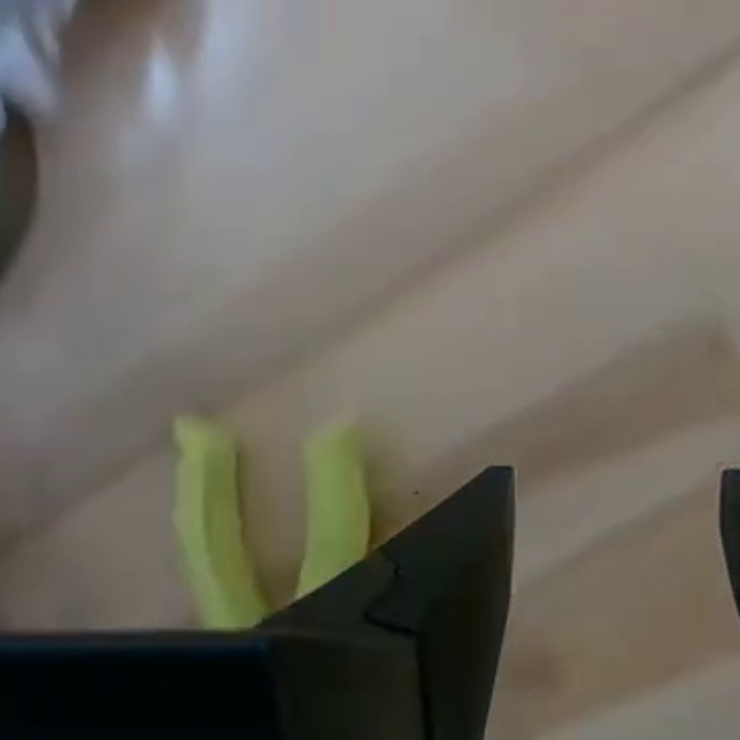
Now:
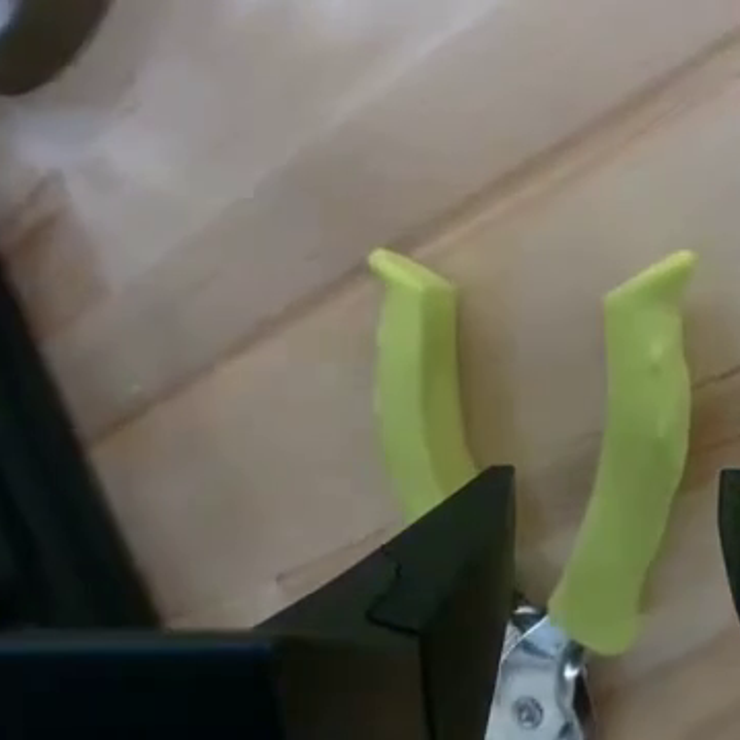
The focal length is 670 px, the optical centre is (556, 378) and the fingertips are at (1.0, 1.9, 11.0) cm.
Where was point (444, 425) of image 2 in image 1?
[224, 540]
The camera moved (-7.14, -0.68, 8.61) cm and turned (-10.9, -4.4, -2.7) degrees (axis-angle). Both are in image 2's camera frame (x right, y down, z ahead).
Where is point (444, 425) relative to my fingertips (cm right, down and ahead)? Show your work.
Same point in image 1: (224, 540)
Lens distortion: small
Corrected for the turn = (224, 540) rotated by (10.9, 4.4, 2.7) degrees = (289, 393)
Shift in x = 289 - 444 = -155 px
Pixels from centre = 289 - 556 = -267 px
Depth = (focal length * move right - pixels from centre * move ahead) / shift = (670 * (-7.14) - (-267) * 8.61) / (-155) = (-4783.8 - (-2298.87)) / (-155) = -2484.93 / (-155) = 16.0 cm
Right of the camera = (x - centre x) * depth / focal length = (444 - 556) * 16.0 / 670 = -2.7 cm
Down from the camera = (y - centre y) * depth / focal length = (425 - 378) * 16.0 / 670 = 1.1 cm
Offset = (right, down, depth) - fingertips = (-2.7, 1.1, 16.0) - (1.0, 1.9, 11.0) = (-3.7, -0.8, 5.0) cm
If I closed now, would that point be between the fingertips? no
